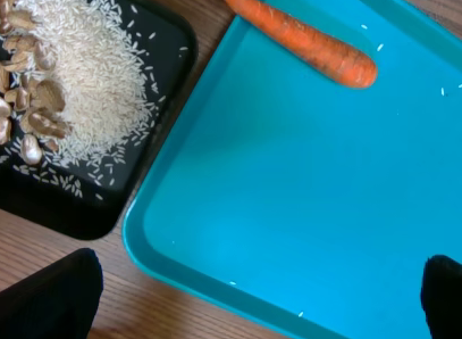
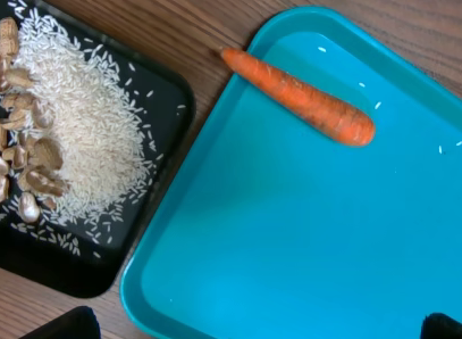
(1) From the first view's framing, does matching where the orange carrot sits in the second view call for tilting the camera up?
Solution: yes
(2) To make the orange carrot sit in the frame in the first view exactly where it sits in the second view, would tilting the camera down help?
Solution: no
